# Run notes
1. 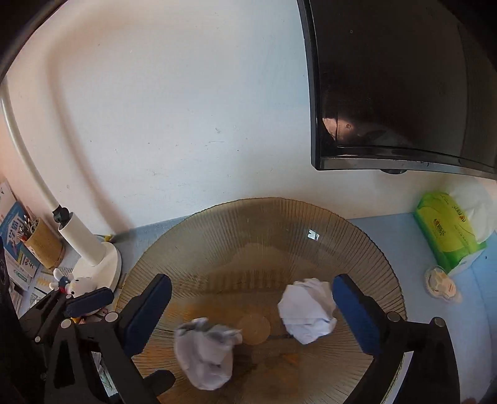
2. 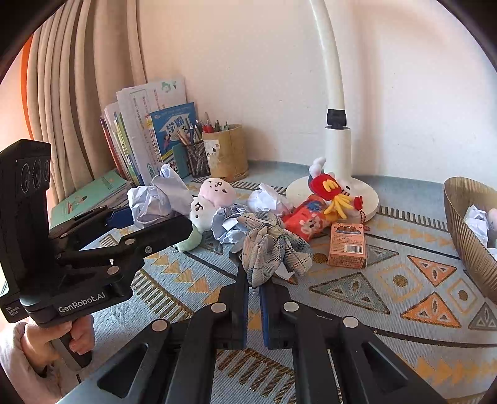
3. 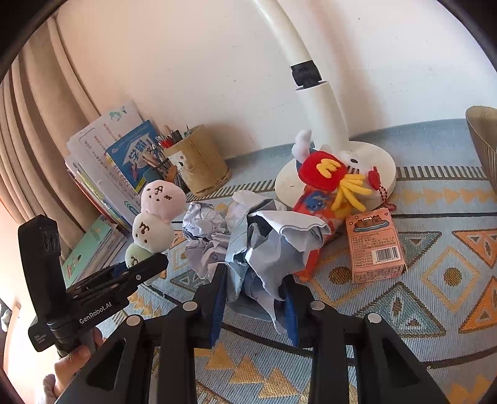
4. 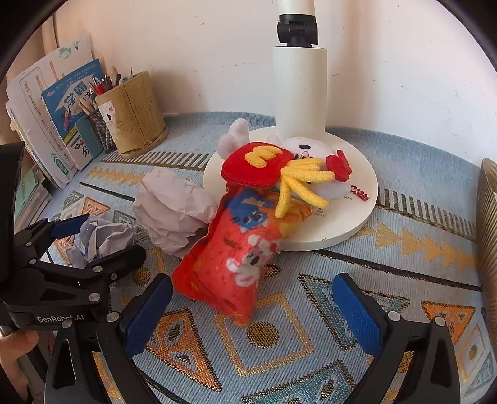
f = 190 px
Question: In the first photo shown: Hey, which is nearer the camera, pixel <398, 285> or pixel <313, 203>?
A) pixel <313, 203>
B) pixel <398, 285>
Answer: B) pixel <398, 285>

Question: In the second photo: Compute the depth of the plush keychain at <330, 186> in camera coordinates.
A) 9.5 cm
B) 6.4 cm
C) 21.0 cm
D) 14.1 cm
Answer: C) 21.0 cm

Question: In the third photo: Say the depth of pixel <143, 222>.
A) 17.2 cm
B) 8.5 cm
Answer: A) 17.2 cm

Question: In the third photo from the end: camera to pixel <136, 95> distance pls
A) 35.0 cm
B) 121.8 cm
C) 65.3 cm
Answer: A) 35.0 cm

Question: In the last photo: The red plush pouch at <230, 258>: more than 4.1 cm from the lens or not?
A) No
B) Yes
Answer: B) Yes

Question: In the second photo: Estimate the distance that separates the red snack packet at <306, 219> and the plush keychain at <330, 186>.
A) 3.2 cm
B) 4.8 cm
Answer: B) 4.8 cm

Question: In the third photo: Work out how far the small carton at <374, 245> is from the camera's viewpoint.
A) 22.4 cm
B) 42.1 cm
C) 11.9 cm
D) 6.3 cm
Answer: C) 11.9 cm

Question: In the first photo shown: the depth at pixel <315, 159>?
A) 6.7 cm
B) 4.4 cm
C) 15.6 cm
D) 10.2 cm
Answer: D) 10.2 cm

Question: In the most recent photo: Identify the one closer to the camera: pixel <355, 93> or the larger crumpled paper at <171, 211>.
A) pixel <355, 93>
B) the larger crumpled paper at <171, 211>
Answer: B) the larger crumpled paper at <171, 211>

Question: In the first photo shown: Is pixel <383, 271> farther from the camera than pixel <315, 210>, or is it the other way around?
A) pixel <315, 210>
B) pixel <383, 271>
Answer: A) pixel <315, 210>

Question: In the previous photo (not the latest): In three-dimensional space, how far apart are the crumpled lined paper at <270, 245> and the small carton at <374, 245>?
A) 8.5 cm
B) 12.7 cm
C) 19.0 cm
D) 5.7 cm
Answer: A) 8.5 cm

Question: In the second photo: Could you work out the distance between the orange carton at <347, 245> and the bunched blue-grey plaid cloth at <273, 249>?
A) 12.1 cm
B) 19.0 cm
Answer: A) 12.1 cm

